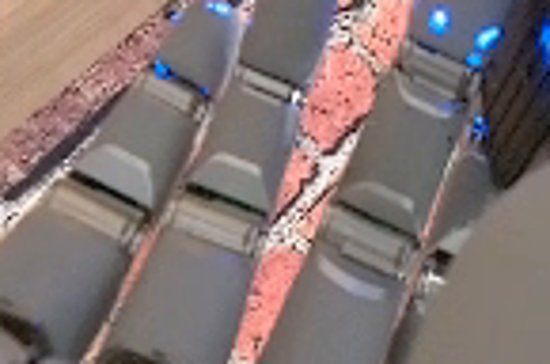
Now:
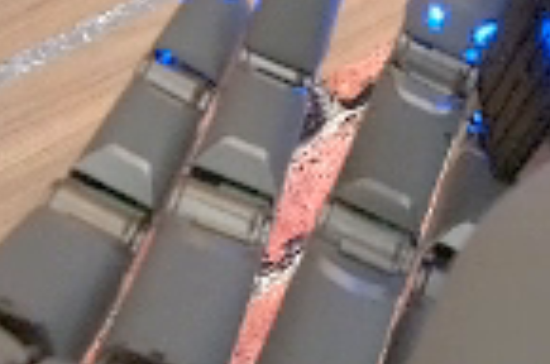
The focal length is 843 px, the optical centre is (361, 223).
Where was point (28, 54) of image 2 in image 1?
out of view
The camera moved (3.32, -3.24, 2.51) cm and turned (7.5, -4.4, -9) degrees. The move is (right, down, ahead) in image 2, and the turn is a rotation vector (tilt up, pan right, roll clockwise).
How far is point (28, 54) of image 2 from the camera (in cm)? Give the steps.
In image 1: out of view, so can't triangulate
Estimated depth: about 33.7 cm
